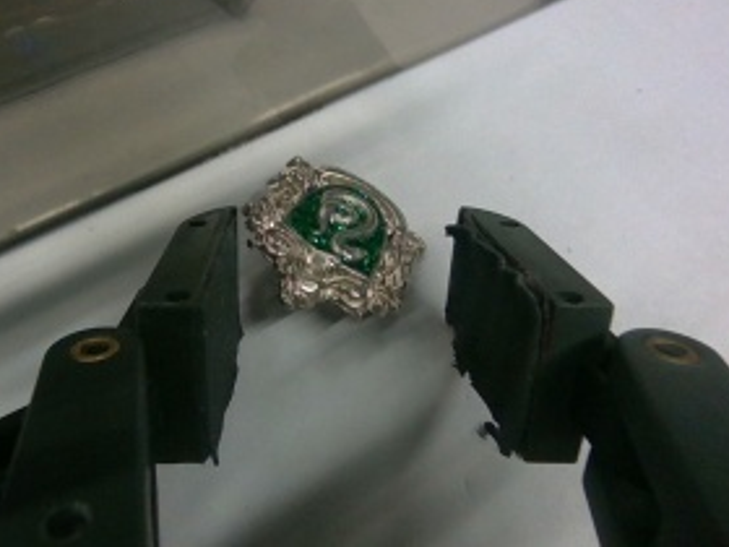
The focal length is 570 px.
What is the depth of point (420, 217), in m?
0.12
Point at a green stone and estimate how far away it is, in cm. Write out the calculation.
Pixel: (318, 227)
Edge pixels: (302, 201), (384, 246)
Size in the image = sqrt((384 - 302)**2 + (246 - 201)**2) = 94 px
Real size ~ 1.8 cm
Distance = focal length * real size / size in the image = 570 * 1.8 / 94 = 10.9 cm
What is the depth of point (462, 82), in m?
0.14
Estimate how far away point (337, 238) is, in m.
0.11
